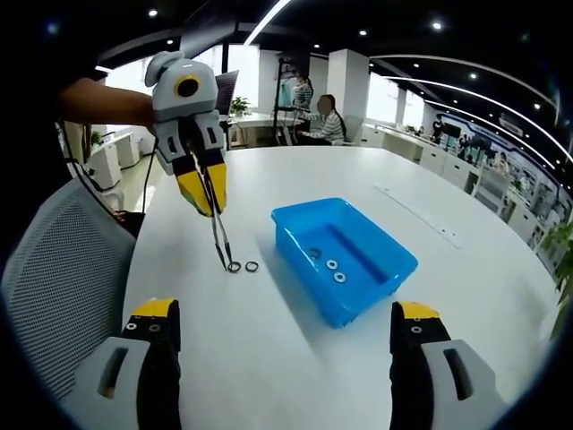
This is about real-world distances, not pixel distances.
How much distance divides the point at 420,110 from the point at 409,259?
23.714 feet

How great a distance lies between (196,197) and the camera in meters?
0.16

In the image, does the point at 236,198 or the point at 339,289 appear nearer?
the point at 339,289

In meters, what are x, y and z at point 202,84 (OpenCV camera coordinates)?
(-0.090, -0.144, 0.150)

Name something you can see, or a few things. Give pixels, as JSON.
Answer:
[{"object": "tweezers", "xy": [217, 225]}]

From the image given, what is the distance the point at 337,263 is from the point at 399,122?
641.8cm

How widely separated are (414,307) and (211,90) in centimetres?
26.5

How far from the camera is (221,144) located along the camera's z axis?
18.6cm

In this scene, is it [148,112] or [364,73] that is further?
[364,73]

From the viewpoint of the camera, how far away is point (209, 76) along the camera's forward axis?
0.481 feet

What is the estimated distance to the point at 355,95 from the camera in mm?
3408

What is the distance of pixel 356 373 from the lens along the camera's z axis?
126mm

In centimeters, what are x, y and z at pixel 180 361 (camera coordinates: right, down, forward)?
(-10.3, 13.6, 12.2)

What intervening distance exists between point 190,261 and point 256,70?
14.936 feet

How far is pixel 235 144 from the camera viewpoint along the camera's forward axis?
127.65 inches

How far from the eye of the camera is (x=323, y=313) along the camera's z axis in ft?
0.60

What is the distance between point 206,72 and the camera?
0.14 metres

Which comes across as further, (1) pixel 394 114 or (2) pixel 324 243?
(1) pixel 394 114
